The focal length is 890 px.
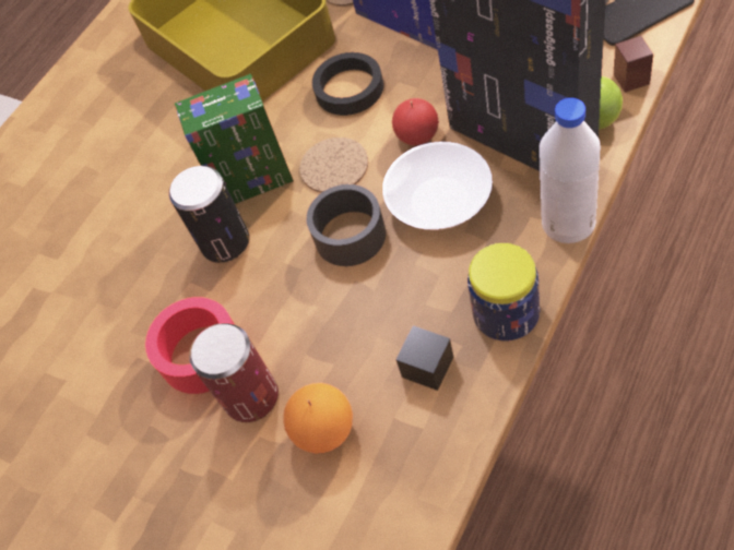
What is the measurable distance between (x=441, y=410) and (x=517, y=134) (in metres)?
0.362

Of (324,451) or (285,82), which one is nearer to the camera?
(324,451)

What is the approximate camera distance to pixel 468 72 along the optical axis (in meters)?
1.078

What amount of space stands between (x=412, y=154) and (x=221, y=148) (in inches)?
9.50

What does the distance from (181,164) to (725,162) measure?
4.217 ft

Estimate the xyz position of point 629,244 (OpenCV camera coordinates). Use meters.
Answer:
(0.564, -0.064, 1.907)

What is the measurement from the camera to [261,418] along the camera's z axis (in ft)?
3.331

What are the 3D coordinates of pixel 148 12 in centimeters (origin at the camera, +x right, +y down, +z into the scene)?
(-33.7, -40.5, 138.7)

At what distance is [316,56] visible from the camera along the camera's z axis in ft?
4.325

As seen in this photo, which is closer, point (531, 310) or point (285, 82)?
point (531, 310)

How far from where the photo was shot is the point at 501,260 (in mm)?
962

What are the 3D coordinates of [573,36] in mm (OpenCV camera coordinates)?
(211, -244, 908)

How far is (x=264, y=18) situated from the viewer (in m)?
1.387

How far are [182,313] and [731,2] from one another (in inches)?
70.21

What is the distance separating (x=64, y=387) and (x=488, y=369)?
0.511m

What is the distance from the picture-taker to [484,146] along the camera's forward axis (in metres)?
1.176

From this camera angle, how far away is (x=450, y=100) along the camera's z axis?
115.0cm

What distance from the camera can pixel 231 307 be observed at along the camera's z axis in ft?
3.645

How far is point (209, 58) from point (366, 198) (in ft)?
1.362

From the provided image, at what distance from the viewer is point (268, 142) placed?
1129 mm
